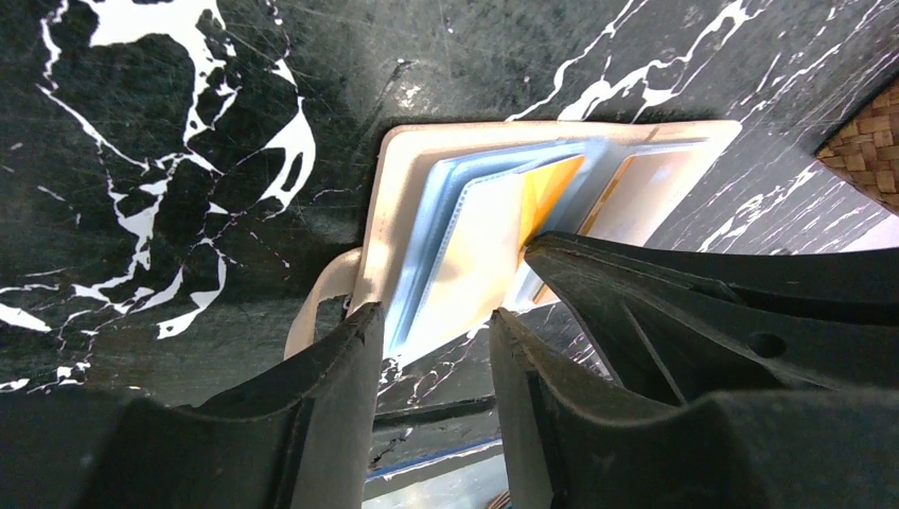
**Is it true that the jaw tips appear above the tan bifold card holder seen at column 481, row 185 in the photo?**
No

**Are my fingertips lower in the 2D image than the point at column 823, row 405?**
No

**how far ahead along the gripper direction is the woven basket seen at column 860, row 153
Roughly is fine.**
About 13 cm

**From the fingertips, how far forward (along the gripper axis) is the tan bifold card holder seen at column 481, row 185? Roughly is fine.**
About 2 cm

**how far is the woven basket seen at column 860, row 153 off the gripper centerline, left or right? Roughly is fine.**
Right: 24 cm

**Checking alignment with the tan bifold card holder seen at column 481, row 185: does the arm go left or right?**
Right

